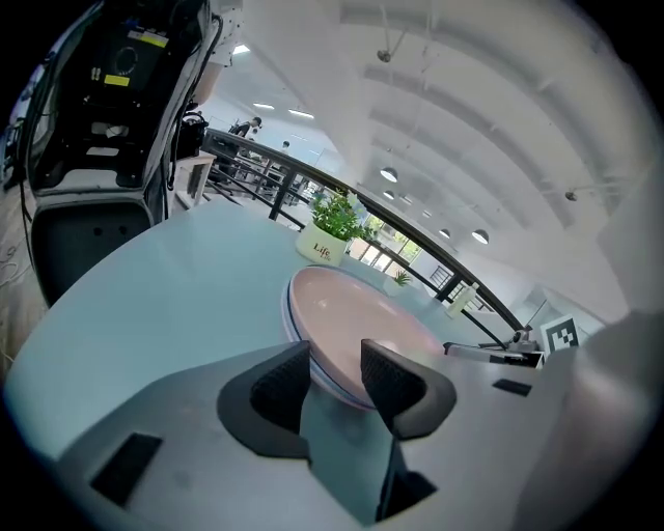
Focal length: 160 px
The camera is separated from the point at (214, 288) by 6 inches.
The point at (426, 137) is more remote from the camera than the point at (286, 263) by 107 inches.
Out of the point at (350, 166) and the point at (326, 124), the one further from the camera is the point at (350, 166).
